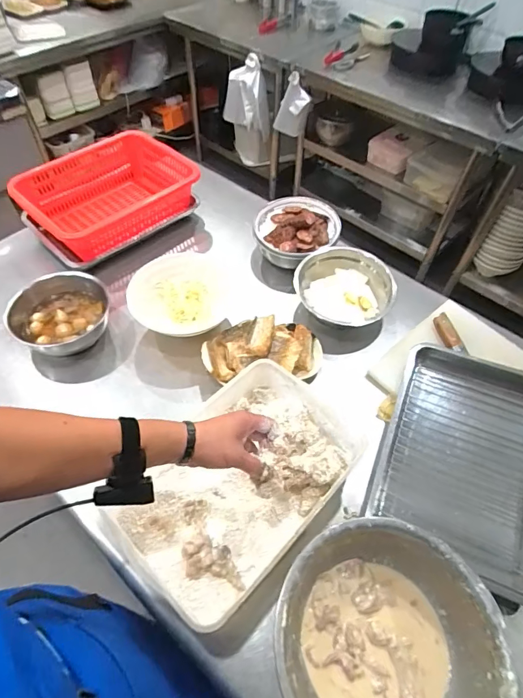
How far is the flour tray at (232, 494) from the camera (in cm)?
66.2
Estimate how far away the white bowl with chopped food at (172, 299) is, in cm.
91.4
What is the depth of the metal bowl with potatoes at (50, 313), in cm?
86.0
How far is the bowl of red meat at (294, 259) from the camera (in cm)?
102.8
